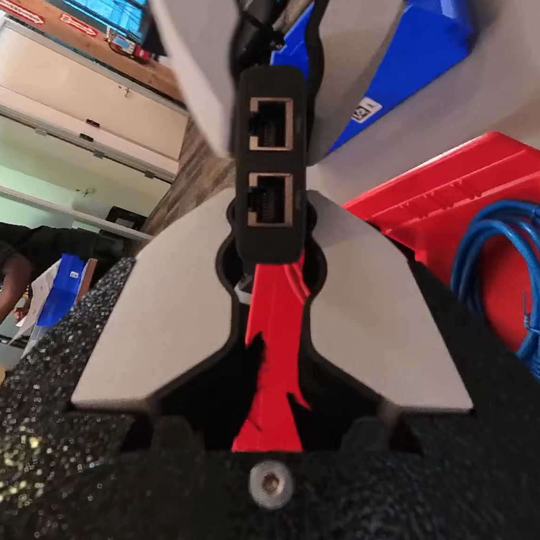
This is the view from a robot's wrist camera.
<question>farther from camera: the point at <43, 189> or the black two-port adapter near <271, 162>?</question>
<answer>The point at <43, 189></answer>
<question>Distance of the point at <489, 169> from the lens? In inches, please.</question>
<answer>10.0 in</answer>
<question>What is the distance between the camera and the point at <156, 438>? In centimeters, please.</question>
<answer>6.1 cm</answer>
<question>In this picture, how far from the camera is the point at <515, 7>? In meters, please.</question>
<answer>0.353 m</answer>
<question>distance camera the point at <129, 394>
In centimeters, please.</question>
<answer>6.7 cm</answer>
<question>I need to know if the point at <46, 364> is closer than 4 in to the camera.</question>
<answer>Yes</answer>
